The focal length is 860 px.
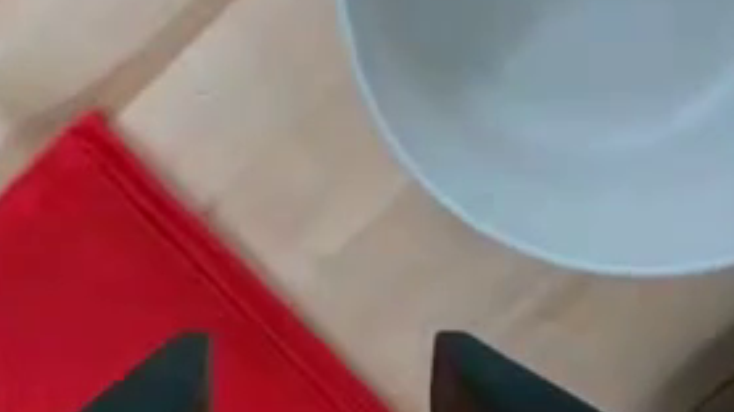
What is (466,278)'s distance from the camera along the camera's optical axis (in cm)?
31.3

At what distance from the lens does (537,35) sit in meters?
0.294

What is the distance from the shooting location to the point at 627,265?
245mm

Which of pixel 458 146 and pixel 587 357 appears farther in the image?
pixel 587 357

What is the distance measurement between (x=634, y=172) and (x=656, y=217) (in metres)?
0.027

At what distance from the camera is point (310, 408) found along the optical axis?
313mm

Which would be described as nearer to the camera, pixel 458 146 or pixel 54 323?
pixel 458 146

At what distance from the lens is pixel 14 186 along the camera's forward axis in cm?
29.1

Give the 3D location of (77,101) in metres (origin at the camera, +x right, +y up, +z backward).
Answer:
(-0.102, 0.037, -0.294)

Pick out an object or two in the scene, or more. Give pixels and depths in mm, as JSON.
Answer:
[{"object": "red napkin", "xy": [120, 342], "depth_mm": 306}]

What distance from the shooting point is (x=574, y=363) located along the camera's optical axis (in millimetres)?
322

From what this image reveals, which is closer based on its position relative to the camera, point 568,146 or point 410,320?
point 568,146

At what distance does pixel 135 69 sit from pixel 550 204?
0.476ft

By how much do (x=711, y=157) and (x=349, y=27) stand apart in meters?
0.126

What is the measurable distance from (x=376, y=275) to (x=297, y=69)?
0.079 metres

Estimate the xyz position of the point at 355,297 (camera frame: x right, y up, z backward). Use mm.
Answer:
(-5, -33, -314)

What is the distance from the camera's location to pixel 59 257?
11.67 inches

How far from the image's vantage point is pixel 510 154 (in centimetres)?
28.5
